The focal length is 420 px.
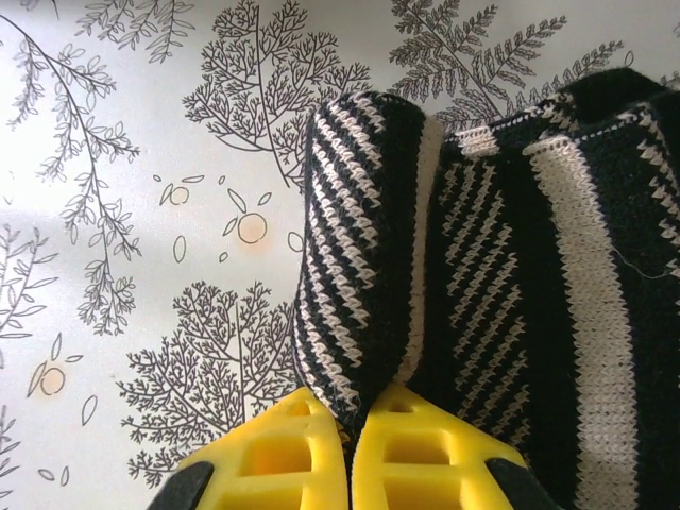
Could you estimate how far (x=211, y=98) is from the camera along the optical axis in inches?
5.21

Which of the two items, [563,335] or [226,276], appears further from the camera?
[226,276]

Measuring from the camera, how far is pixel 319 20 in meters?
0.134

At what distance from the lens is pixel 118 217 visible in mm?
127

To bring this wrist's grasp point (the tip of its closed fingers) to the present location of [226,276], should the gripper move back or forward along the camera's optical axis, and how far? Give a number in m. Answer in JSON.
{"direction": "forward", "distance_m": 0.027}

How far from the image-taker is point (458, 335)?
99 mm

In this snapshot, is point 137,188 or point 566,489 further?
point 137,188

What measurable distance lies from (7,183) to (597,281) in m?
0.174

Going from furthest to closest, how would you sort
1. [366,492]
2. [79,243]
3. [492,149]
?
[79,243] > [492,149] > [366,492]

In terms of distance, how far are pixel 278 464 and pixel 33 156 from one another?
0.129m

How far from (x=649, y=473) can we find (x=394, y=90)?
11.5cm

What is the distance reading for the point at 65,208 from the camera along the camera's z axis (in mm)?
129

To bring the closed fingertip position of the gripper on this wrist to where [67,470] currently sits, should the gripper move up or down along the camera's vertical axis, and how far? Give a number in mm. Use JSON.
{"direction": "down", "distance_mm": 24}

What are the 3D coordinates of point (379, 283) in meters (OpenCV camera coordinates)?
(0.007, 0.006, 0.081)

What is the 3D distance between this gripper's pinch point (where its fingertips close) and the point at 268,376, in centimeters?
2.9

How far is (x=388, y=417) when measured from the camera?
0.251 ft

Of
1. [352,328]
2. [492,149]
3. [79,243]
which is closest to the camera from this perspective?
[352,328]

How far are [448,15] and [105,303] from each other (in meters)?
0.138

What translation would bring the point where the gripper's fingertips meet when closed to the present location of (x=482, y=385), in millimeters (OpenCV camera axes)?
(32, -5, 4)

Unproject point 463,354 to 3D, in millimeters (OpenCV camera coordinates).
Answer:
(29, 24, 98)

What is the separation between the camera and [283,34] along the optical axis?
5.30 inches

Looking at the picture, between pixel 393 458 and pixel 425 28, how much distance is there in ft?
0.404

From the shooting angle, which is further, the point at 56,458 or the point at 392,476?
the point at 56,458

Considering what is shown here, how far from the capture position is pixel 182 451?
11.1cm

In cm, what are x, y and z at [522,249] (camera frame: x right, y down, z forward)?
(4.3, -0.1, 9.9)

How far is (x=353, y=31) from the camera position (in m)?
0.132

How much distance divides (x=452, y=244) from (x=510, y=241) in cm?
1.4
